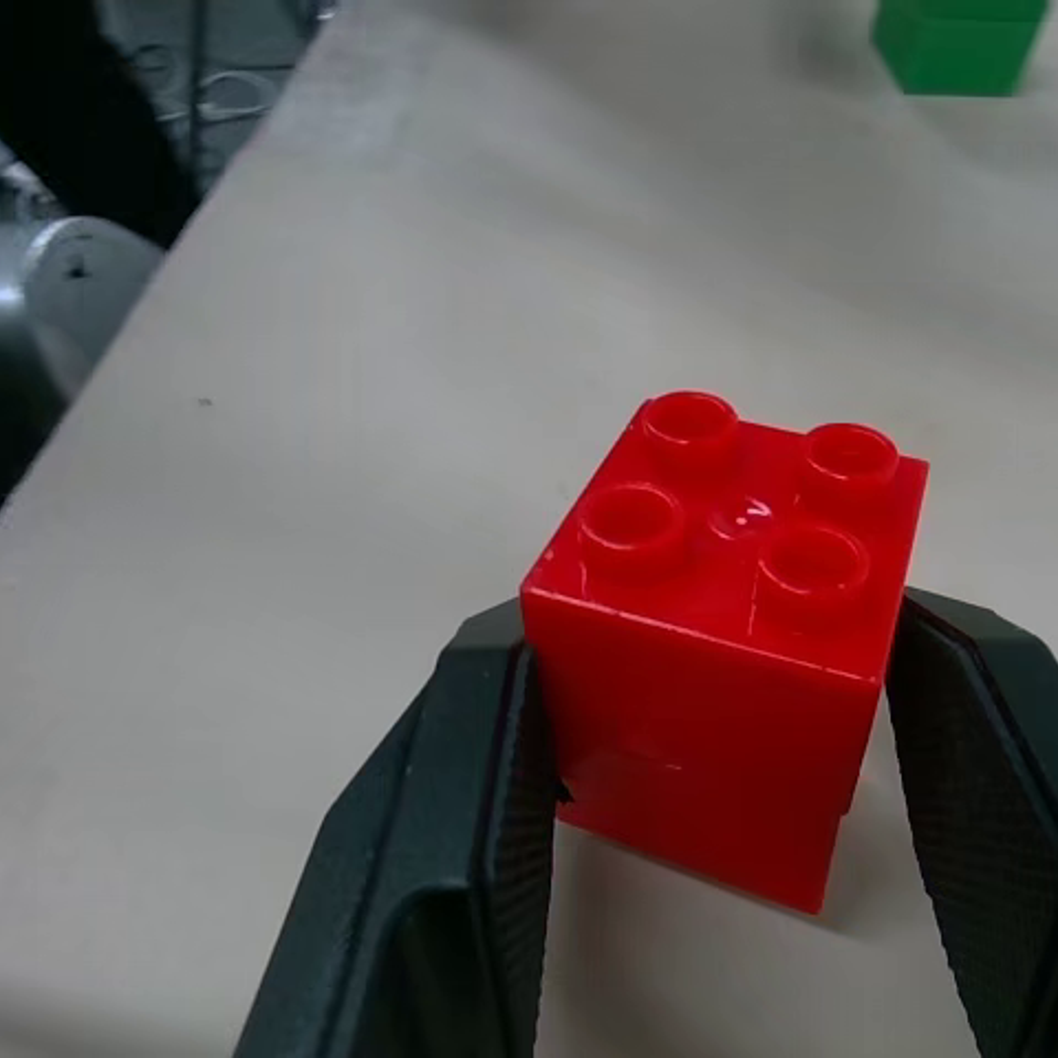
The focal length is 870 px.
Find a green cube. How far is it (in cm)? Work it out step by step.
Location: (940, 56)
Endpoints: (876, 44), (1028, 57)
Span in pixels = √((1028 − 876)² + (57 − 44)²) = 153 px
Real span ≈ 4.2 cm
Depth = focal length × real span / span in pixels = 870 × 4.2 / 153 = 23.9 cm
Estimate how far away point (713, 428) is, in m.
0.097
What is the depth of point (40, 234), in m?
0.312
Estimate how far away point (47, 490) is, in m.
0.134
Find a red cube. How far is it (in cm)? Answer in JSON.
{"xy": [708, 605], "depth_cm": 7.8}
